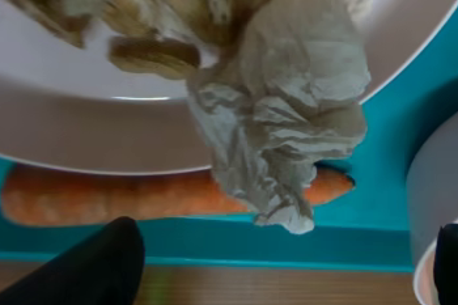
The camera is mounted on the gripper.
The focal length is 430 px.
To push the white bowl near x=17, y=96 off the farther of the photo's left and right edges, which side of it do I poke, right or left? Answer in JSON.
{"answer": "left"}
If the orange carrot near x=51, y=198 were slid left in the camera's view with the gripper held still, would the two get closer? Answer in JSON.
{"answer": "no"}
